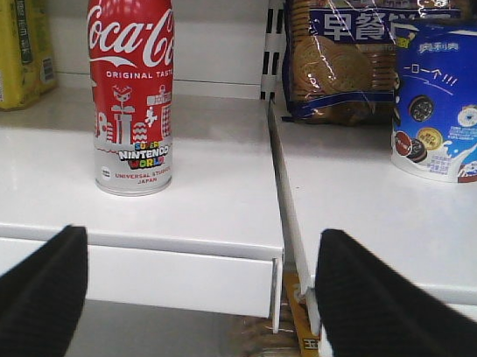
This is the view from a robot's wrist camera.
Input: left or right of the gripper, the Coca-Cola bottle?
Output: left
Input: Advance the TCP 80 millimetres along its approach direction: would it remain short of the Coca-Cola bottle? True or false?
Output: true
